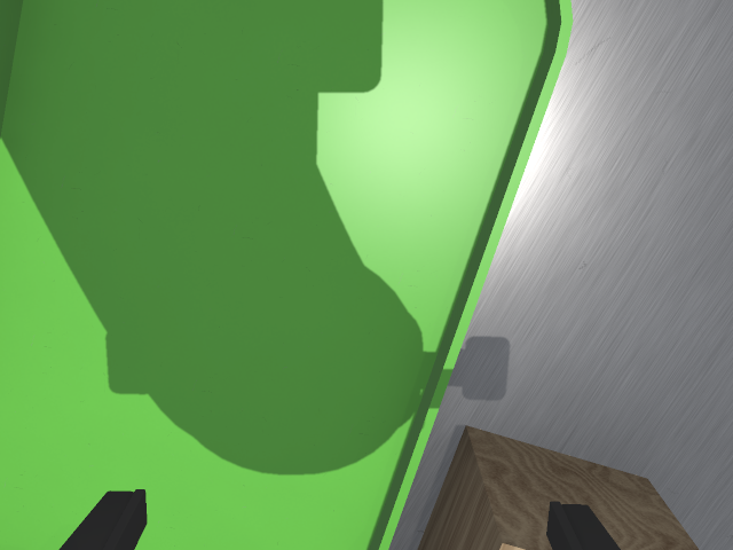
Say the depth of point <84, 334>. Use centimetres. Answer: 21.7 cm
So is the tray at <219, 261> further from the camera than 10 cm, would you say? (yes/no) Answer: yes
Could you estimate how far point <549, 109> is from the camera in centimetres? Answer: 20.4 cm
